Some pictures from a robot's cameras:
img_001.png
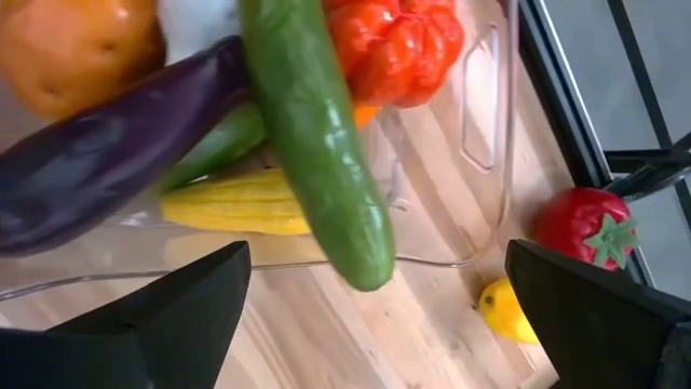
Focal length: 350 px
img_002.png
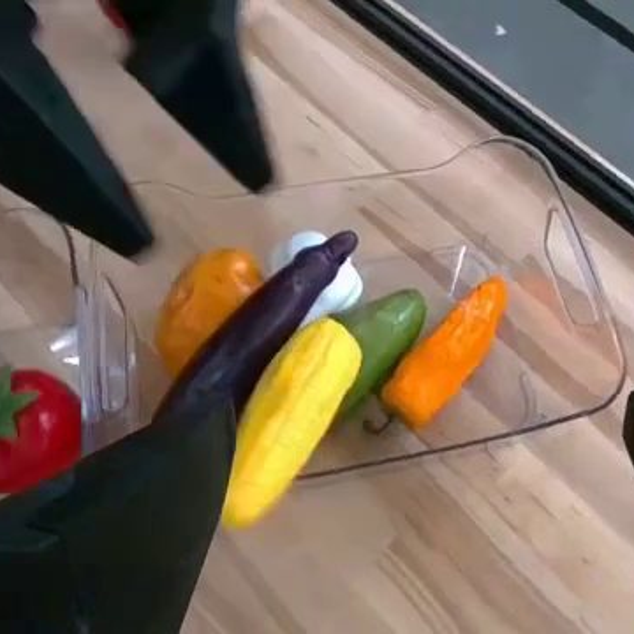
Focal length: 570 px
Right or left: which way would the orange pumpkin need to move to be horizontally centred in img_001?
Right.
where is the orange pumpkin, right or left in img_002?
Left.
